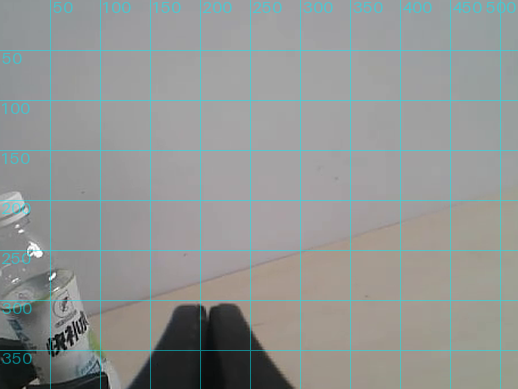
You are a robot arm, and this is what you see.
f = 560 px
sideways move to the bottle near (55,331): Left 0.120 meters.
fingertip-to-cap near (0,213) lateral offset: Left 0.158 meters.
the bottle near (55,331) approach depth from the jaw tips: 0.298 meters.
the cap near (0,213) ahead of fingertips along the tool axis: 0.314 meters.
